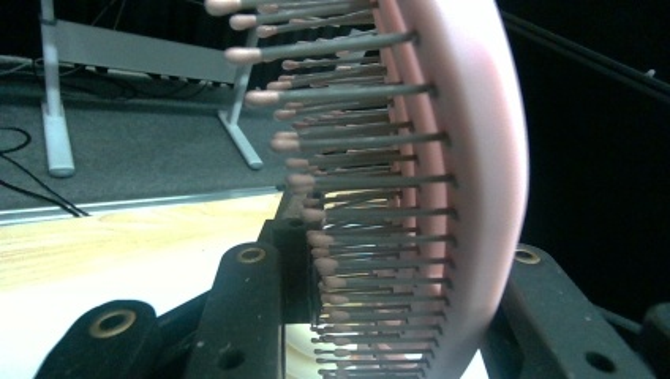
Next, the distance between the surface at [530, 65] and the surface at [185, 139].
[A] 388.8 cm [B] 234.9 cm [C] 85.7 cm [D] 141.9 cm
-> [D] 141.9 cm
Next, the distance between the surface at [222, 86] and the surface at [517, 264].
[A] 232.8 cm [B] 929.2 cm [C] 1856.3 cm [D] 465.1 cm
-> [A] 232.8 cm
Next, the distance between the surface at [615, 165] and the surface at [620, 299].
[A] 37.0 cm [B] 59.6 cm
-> [A] 37.0 cm
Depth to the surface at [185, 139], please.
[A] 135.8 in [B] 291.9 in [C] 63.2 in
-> [C] 63.2 in
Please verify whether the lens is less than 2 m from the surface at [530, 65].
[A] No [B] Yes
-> [B] Yes
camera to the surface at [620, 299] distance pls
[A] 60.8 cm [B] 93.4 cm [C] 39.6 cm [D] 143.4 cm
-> [B] 93.4 cm
